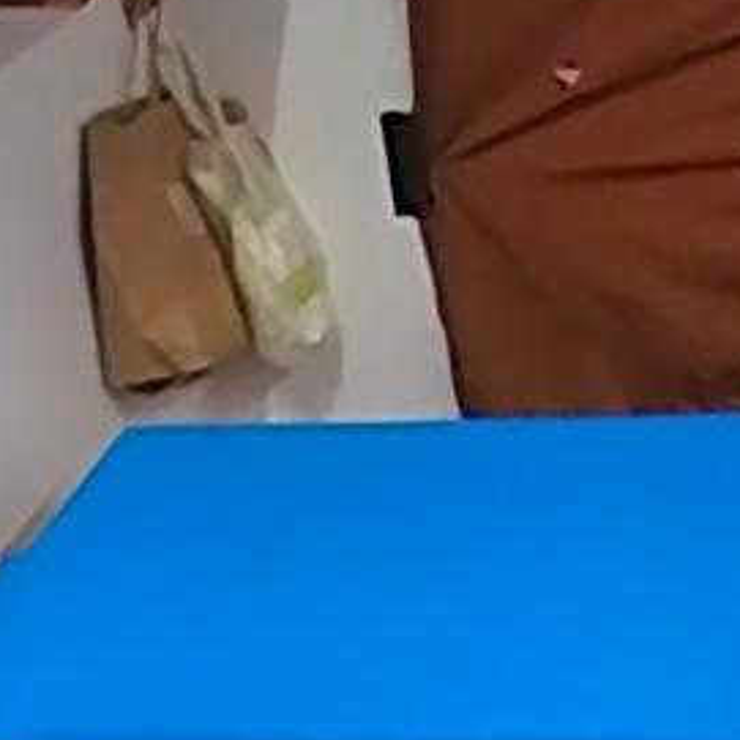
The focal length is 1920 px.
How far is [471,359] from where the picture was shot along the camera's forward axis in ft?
6.65

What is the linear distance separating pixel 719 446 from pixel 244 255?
696mm

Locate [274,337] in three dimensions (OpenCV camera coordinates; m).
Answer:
(-0.099, -0.034, 2.002)

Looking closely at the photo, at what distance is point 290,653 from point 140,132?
70.9 centimetres

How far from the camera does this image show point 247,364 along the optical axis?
6.637 feet

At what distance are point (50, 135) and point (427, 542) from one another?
610mm

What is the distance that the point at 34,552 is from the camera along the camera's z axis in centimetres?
145.0

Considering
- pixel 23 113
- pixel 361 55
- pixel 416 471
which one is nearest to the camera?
pixel 416 471

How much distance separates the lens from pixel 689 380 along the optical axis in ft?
6.20

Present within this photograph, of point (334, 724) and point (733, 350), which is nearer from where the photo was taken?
point (334, 724)

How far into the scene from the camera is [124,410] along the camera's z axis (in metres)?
1.87

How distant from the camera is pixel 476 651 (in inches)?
50.02

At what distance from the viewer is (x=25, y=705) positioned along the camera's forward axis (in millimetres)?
1289

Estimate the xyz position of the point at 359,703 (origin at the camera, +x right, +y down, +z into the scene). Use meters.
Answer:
(-0.007, 0.214, 1.228)

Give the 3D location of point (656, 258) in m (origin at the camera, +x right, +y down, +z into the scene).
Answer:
(0.271, -0.106, 1.803)

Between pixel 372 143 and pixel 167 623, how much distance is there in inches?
30.33

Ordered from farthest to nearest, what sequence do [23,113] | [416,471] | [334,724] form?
[23,113] → [416,471] → [334,724]

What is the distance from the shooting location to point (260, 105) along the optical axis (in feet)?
6.51

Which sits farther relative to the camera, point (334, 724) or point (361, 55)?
point (361, 55)

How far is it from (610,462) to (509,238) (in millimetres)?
517

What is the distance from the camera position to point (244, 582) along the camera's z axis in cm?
137.0

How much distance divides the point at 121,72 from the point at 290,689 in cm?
81.6

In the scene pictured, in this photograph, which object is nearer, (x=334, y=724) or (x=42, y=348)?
(x=334, y=724)
